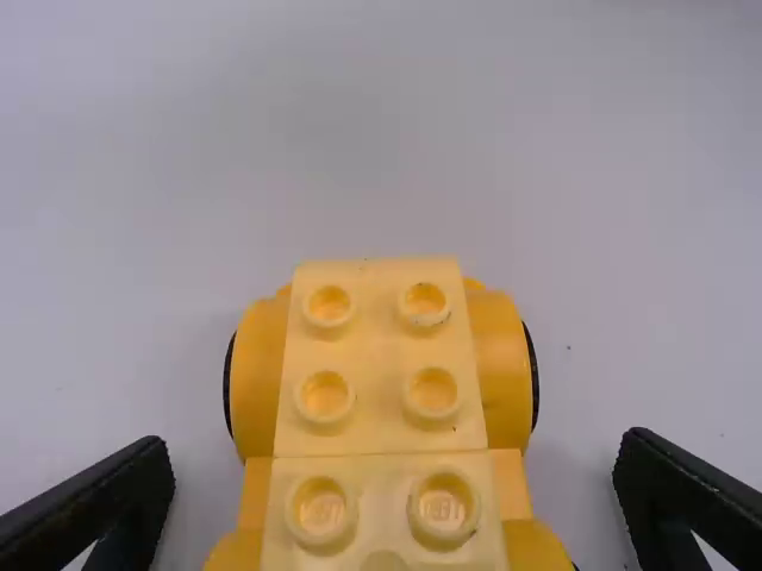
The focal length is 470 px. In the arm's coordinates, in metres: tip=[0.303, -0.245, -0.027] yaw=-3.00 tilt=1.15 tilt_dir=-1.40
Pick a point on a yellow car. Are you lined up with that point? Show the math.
Yellow car: at (381, 356)
Going straight down, the gripper lands at: (393, 458)
Gap right in the picture ≈ 0.000 m
Gap up in the picture ≈ 0.006 m
Picture right, in the arm's axes = (cos(yaw), sin(yaw)) = (cos(-3.00), sin(-3.00)) = (-0.990, -0.141)
Picture up, in the arm's axes = (-sin(yaw), cos(yaw)) = (0.141, -0.990)
Move = gap right × picture right + gap up × picture up = 0.000 × (-0.990, -0.141) + 0.006 × (0.141, -0.990) = (0.001, -0.006) m
Target = tip + move = (0.303, -0.245) + (0.001, -0.006) = (0.304, -0.251) m
Length of the move = √(0.001² + (-0.006)²) = 0.006 m
Lined up (within 0.02 m)? 0.006 < 0.02, so yes
